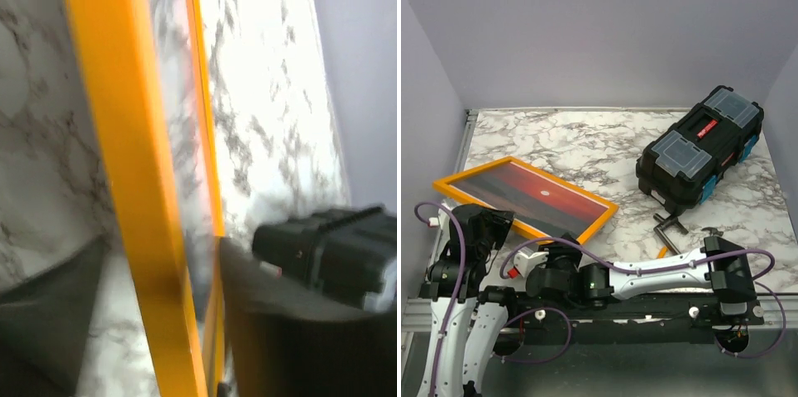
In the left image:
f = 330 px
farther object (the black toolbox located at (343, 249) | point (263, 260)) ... Point (263, 260)
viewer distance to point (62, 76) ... 29.0 centimeters
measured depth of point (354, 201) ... 98.9 centimeters
